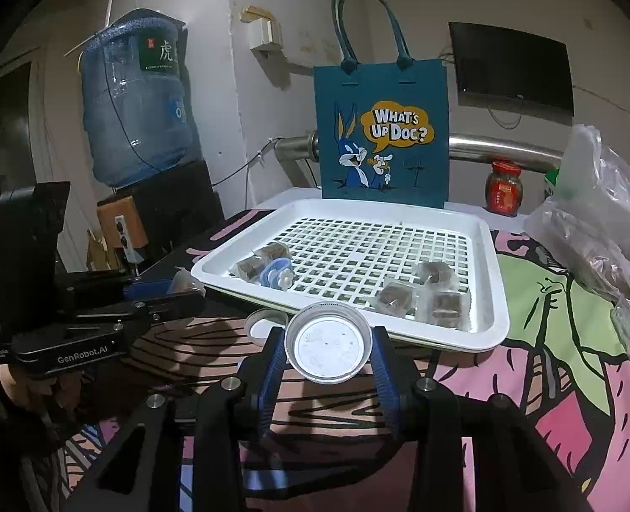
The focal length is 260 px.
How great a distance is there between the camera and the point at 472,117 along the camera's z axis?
46.13 inches

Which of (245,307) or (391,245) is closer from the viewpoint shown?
(245,307)

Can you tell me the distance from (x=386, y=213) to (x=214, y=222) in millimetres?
448

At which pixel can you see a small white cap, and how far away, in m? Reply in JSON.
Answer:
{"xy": [261, 326], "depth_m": 0.233}

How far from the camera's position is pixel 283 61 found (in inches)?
23.46

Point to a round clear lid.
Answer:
(328,349)

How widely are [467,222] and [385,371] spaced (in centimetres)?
32.4

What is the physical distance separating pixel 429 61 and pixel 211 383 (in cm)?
55.4

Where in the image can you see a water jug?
[134,97]

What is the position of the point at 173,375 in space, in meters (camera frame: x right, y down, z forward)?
(-0.127, 0.104, 0.188)

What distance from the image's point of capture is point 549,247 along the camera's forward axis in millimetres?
271

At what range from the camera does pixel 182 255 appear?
39.7 centimetres

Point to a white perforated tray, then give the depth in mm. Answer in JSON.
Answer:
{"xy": [489, 322], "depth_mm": 164}

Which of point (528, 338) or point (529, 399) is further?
point (528, 338)

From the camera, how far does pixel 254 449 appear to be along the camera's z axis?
5.15 inches

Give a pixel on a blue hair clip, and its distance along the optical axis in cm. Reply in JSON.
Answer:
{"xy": [278, 275], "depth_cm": 25.9}

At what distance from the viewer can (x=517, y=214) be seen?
0.419 meters

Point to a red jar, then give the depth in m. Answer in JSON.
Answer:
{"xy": [504, 188], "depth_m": 0.393}

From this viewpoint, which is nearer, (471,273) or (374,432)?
(374,432)

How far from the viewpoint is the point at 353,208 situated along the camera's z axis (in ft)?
1.349

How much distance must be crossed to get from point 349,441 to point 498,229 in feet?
1.232

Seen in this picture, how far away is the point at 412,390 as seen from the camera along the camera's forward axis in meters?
0.071

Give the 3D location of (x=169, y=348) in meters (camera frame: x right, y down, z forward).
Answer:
(-0.146, 0.090, 0.219)
